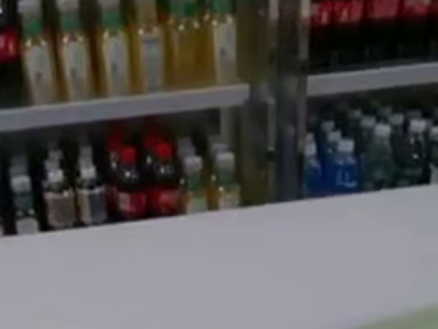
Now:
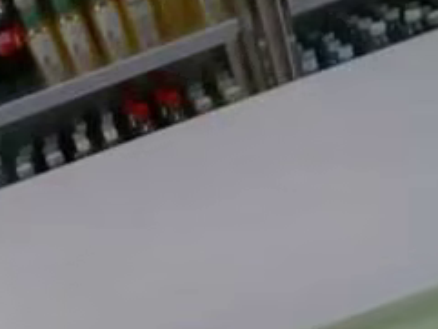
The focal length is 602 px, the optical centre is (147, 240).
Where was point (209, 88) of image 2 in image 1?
[201, 147]
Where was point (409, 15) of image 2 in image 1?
[414, 125]
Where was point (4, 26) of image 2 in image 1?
[0, 29]
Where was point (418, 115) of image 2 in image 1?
out of view
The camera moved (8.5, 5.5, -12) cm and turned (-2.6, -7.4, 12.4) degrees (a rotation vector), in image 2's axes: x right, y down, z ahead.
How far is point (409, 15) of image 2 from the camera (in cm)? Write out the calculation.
Match in image 1: (414, 125)
Lens distortion: small
Without the rotation = (414, 125) rotated by (2.6, 7.4, -12.4) degrees = (479, 20)
Disparity in x = 479 - 409 = 70 px
Pixels from centre = 479 - 147 = 332 px
Depth = (focal length * move right - pixels from centre * move ahead) / disparity = (602 * 8.5 - 332 * (-12)) / 70 = (5117 - (-3984)) / 70 = 9101 / 70 = 130.0 cm
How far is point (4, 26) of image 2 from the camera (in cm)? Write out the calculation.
Match in image 1: (0, 29)
Lens distortion: small
Without the rotation = (0, 29) rotated by (2.6, 7.4, -12.4) degrees = (34, 32)
Disparity in x = 34 - 4 = 30 px
Pixels from centre = 34 - 147 = -113 px
Depth = (focal length * move right - pixels from centre * move ahead) / disparity = (602 * 8.5 - (-113) * (-12)) / 30 = (5117 - 1356) / 30 = 3761 / 30 = 125.4 cm
